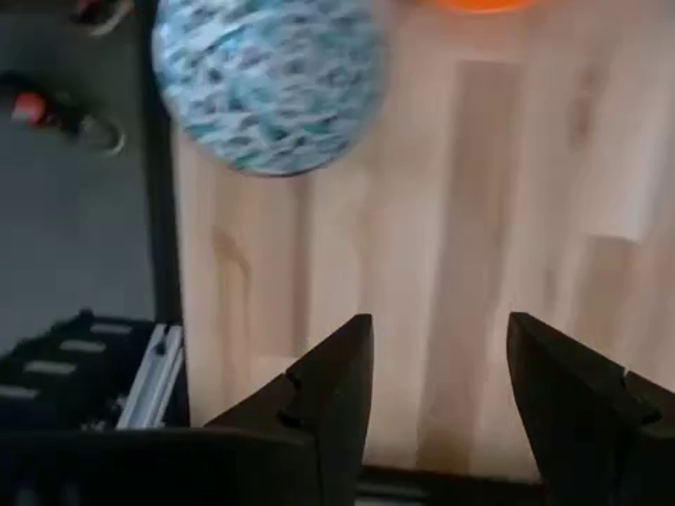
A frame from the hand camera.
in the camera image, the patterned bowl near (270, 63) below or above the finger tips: above
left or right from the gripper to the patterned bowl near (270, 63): left
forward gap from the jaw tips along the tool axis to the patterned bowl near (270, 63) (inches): 6
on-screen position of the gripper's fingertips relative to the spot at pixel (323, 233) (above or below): below
